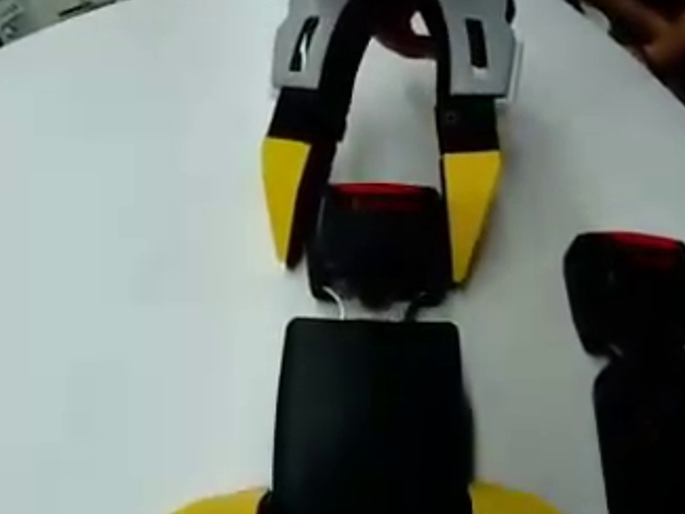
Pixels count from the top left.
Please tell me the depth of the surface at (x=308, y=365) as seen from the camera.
Somewhere near 11.0 centimeters.
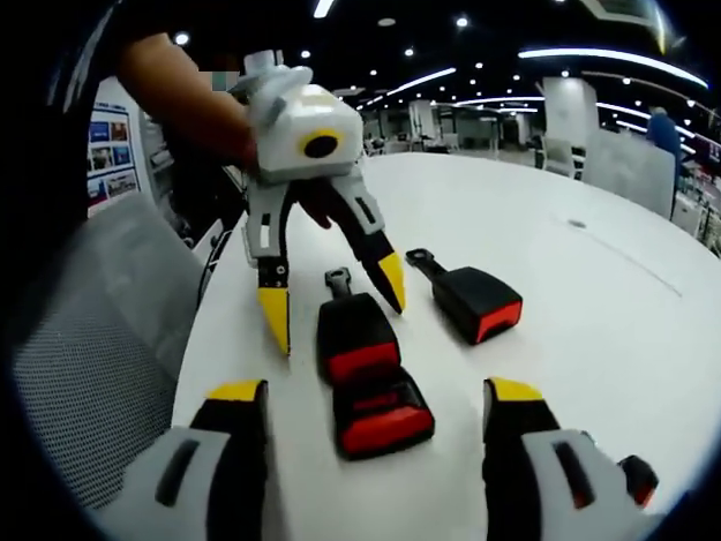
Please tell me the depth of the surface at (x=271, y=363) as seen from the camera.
Somewhere near 17.6 centimeters.
